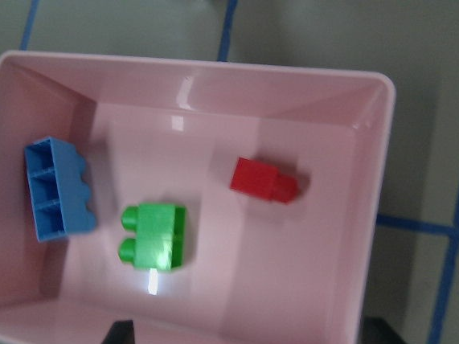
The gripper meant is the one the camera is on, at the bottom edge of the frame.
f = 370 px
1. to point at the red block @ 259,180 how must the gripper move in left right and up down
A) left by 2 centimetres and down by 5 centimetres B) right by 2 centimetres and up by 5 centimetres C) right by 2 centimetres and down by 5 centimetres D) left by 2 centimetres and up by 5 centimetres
B
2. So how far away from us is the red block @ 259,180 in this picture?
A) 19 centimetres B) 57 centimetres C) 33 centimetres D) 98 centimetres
C
